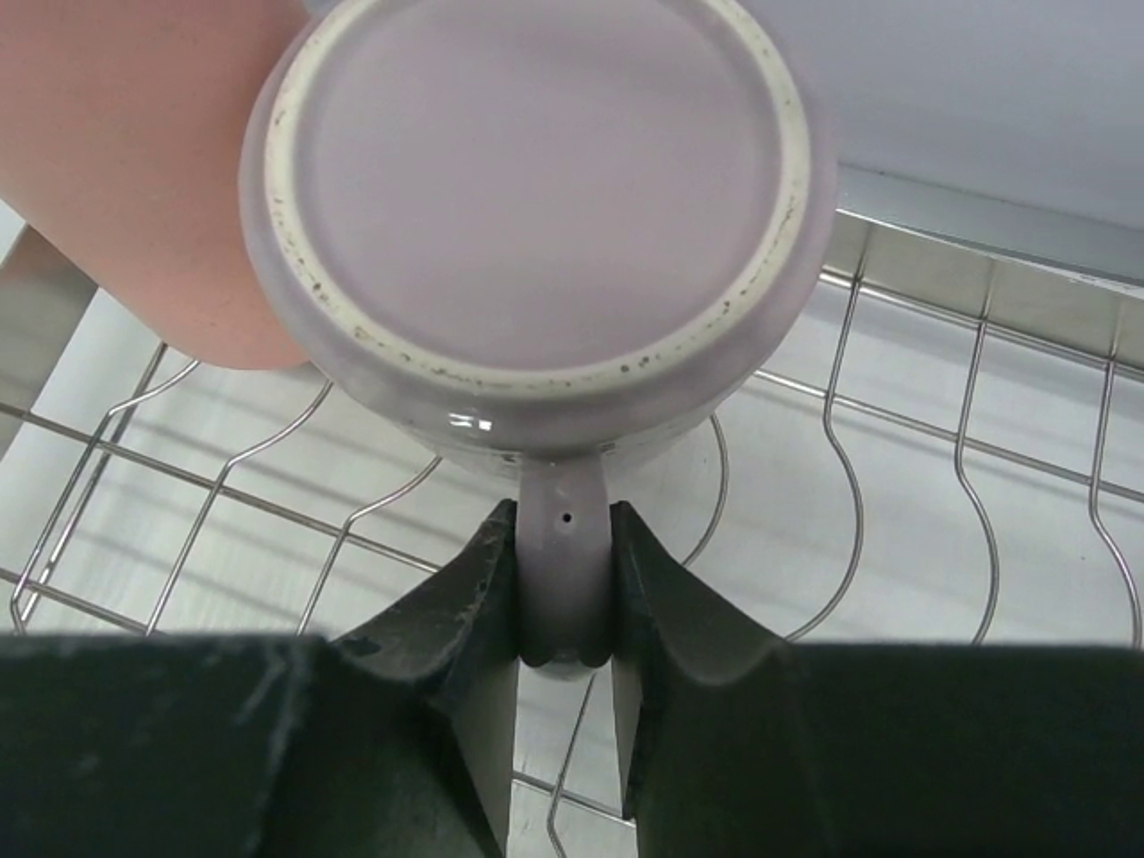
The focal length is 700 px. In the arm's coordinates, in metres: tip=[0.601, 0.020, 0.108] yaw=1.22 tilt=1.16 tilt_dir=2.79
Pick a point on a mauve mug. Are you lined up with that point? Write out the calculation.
Mauve mug: at (538, 218)
Going straight down, the gripper lands at: (568, 516)
Gap right in the image: about -0.004 m
Gap up in the image: about 0.040 m
Image right, in the arm's axes = (cos(yaw), sin(yaw)) = (cos(1.22), sin(1.22)) = (0.344, 0.939)
Image up, in the arm's axes = (-sin(yaw), cos(yaw)) = (-0.939, 0.344)
Move = gap right * image right + gap up * image up = -0.004 * (0.344, 0.939) + 0.040 * (-0.939, 0.344) = (-0.039, 0.010) m
Goal = tip + move = (0.601, 0.020) + (-0.039, 0.010) = (0.562, 0.030) m
Length of the move = sqrt((-0.039)^2 + 0.010^2) = 0.040 m
Lined up (within 0.02 m)? 0.040 >= 0.02, so no
